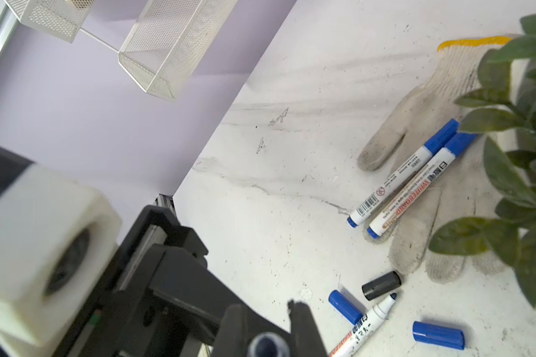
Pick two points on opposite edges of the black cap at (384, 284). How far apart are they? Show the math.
True size ~ 3.7 cm
Edge pixels: (364, 294), (401, 276)
Size in the image = sqrt((401 - 364)**2 + (294 - 276)**2) = 41 px
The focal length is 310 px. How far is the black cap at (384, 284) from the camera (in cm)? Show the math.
Distance from the camera = focal length * true size / size in the image = 310 * 3.7 / 41 = 28.0 cm
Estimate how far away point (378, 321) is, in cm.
27.5
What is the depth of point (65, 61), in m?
0.553
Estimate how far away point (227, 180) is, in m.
0.561
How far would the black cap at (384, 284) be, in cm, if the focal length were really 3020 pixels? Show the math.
Distance from the camera = focal length * true size / size in the image = 3020 * 3.7 / 41 = 272.5 cm
